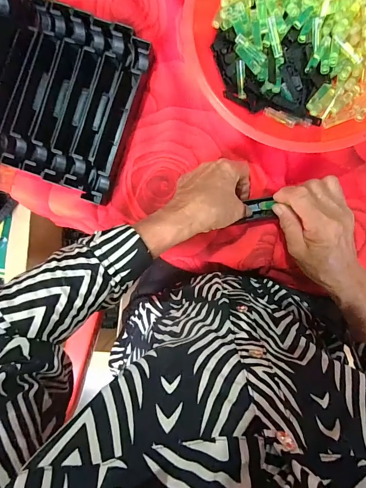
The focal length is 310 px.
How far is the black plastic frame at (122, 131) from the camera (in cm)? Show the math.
Edges: (147, 41), (95, 203)
Real size ≈ 20.2 cm
Apparent size = sqrt((147 - 95)^2 + (203 - 41)^2) = 170 px
Depth = focal length * real size / apparent size = 310 * 20.2 / 170 = 36.8 cm
